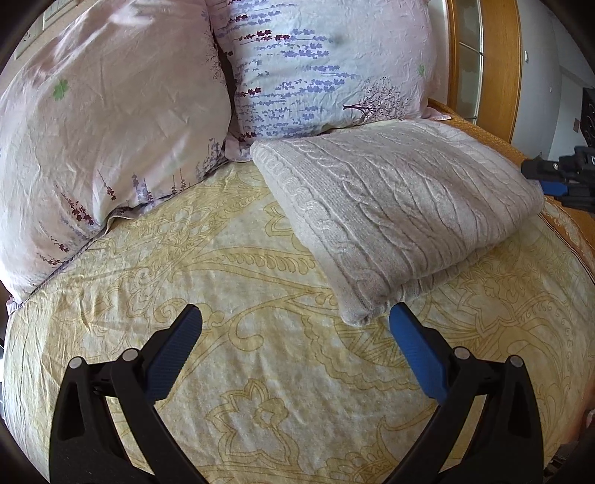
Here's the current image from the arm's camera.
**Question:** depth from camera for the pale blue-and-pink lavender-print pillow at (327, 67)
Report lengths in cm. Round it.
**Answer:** approximately 24 cm

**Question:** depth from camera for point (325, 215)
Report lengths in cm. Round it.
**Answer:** approximately 13 cm

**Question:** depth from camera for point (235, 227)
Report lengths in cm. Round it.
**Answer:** approximately 21 cm

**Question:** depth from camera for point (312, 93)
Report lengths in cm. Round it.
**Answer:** approximately 27 cm

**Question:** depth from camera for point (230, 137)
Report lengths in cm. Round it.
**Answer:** approximately 29 cm

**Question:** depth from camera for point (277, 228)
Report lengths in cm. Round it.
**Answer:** approximately 20 cm

